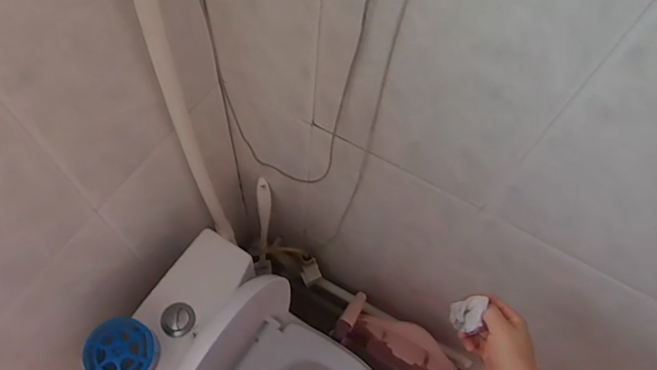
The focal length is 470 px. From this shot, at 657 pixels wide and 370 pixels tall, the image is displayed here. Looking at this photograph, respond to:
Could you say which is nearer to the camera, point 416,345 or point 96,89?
point 96,89

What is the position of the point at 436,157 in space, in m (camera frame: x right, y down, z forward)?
(0.155, -0.039, 0.683)

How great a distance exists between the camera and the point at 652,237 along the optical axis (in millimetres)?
577

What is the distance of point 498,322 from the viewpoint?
51.9 centimetres

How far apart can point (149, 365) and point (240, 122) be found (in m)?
0.448

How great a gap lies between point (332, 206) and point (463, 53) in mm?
507

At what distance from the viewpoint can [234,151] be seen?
99.7 cm

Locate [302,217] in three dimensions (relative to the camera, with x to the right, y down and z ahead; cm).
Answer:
(-6.3, 7.9, 110.8)

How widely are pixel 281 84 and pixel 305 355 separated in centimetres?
65.8

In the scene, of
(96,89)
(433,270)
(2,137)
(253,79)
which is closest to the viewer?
(2,137)

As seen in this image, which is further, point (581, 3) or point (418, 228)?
point (418, 228)

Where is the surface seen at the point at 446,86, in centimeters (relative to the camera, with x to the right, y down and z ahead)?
(14.0, -11.7, 56.3)

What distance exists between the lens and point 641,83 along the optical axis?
1.459 ft

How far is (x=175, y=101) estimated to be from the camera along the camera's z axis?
66.6 centimetres

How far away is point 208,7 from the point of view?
0.667 meters

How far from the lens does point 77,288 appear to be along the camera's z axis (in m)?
0.745

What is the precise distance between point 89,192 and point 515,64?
567 millimetres

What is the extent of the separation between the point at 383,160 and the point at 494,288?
34.6 cm

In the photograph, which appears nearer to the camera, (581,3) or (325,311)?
(581,3)

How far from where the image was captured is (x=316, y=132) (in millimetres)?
790

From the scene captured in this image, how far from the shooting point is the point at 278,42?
0.654 metres

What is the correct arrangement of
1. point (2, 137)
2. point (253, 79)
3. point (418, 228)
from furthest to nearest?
point (418, 228)
point (253, 79)
point (2, 137)

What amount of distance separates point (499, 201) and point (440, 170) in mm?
95
